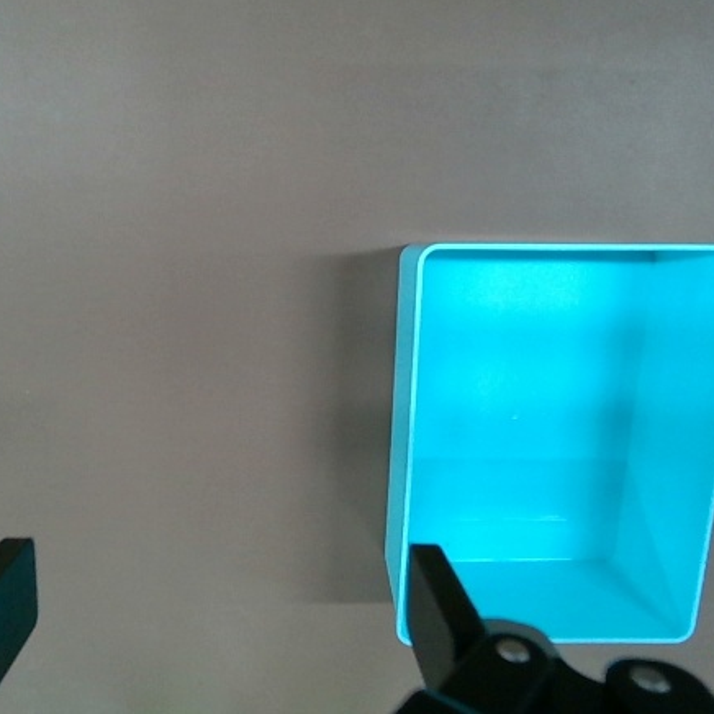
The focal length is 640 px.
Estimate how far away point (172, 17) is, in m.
0.494
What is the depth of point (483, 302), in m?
0.549
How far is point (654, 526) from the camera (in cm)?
54.7
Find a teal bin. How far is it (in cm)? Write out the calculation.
Location: (569, 370)
Edge pixels: (565, 640), (575, 244)
Apparent size = √((575 − 565)² + (640 − 244)²) = 396 px
Physical size ≈ 32.7 cm
Depth = focal length × physical size / apparent size = 640 × 32.7 / 396 = 52.8 cm
